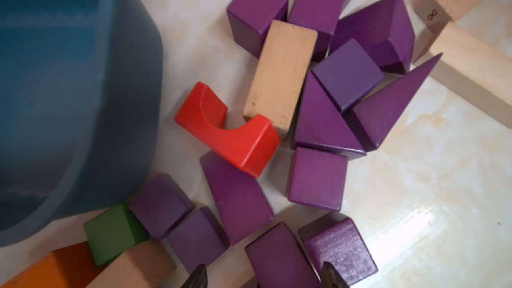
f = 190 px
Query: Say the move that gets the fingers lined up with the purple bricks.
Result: 3.1 cm to the right, then 3.2 cm up
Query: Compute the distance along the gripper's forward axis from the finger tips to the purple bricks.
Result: ~2.9 cm
